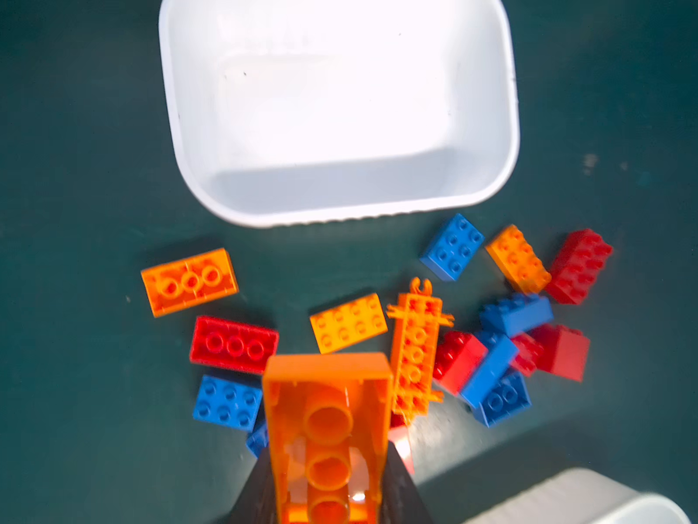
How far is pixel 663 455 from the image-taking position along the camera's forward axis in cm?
34.0

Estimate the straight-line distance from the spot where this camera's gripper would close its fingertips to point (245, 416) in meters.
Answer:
0.157

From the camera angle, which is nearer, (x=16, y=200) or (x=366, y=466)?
(x=366, y=466)

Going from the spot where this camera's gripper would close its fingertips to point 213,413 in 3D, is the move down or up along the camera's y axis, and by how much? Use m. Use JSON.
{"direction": "down", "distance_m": 0.053}

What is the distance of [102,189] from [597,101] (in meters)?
0.479

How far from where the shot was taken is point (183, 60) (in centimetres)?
20.0

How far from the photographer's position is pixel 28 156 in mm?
212

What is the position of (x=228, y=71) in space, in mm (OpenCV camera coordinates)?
(-99, -143, 241)

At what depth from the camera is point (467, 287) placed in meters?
0.295

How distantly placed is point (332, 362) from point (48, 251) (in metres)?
0.272

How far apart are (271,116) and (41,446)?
309 millimetres

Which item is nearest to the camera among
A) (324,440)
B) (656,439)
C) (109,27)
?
(324,440)

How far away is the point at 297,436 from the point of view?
0.074 meters

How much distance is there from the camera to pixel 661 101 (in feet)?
1.189

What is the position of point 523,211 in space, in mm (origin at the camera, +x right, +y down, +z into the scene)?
(173, -46, 315)

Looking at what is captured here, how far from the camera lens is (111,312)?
218 millimetres

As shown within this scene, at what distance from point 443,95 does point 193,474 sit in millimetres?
384

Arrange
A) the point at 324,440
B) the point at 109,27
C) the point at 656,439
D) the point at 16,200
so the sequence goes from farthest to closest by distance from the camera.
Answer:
the point at 656,439
the point at 109,27
the point at 16,200
the point at 324,440

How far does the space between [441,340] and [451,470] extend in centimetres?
11.8

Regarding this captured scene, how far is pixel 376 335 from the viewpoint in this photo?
270 mm

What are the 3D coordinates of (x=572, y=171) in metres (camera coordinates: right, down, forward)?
(0.227, -0.085, 0.331)

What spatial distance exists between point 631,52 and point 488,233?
0.246m

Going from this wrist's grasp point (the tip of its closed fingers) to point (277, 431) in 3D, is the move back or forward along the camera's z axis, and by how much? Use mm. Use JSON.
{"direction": "back", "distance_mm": 17}

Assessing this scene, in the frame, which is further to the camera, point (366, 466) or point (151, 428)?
point (151, 428)

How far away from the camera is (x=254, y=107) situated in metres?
0.250

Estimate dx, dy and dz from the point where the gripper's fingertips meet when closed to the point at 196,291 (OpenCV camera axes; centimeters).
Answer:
(-11.1, -3.5, 12.8)
